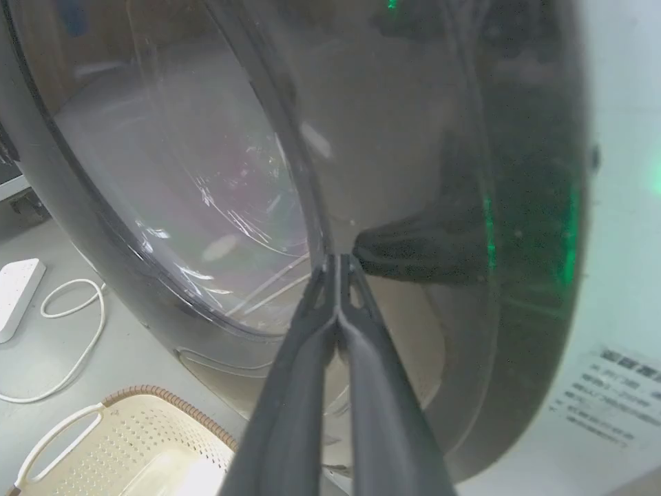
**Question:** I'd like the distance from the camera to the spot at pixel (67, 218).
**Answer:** 34.3 cm from the camera.

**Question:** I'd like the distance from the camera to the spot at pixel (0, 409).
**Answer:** 58.8 cm from the camera.

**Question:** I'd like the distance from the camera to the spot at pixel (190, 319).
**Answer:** 32.8 cm from the camera.

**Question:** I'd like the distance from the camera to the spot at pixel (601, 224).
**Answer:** 8.6 cm from the camera.

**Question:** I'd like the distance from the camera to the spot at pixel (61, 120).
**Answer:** 30.1 cm from the camera.

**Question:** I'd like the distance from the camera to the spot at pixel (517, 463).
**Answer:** 16.6 cm from the camera.

